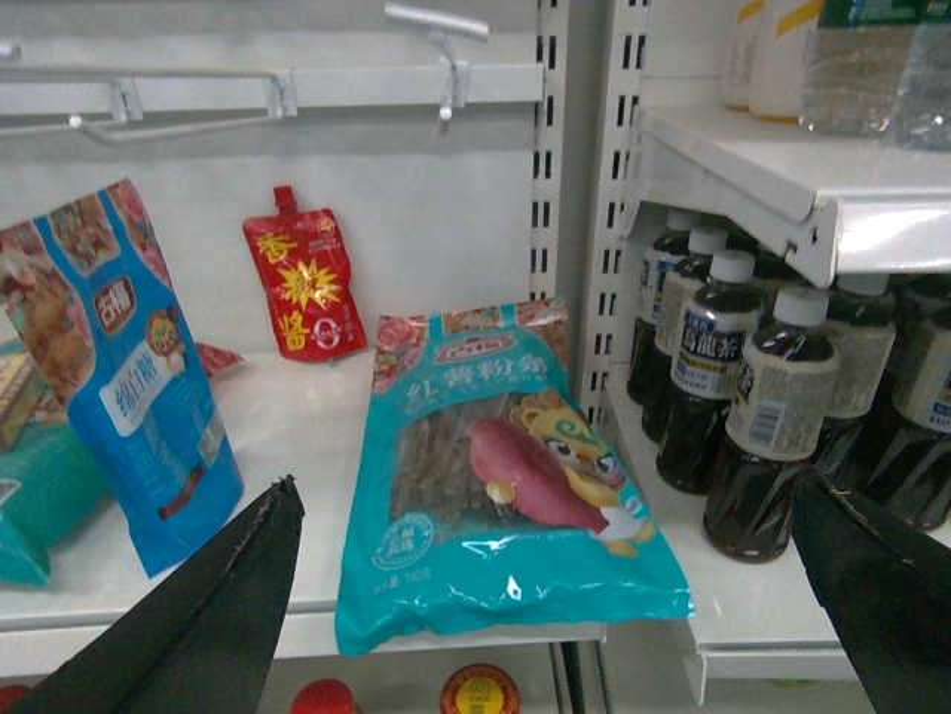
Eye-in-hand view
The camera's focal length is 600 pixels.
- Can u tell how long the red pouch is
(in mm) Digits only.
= 173
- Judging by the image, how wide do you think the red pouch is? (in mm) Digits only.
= 89
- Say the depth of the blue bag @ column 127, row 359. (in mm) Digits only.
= 348
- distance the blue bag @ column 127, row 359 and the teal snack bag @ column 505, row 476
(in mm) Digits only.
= 240
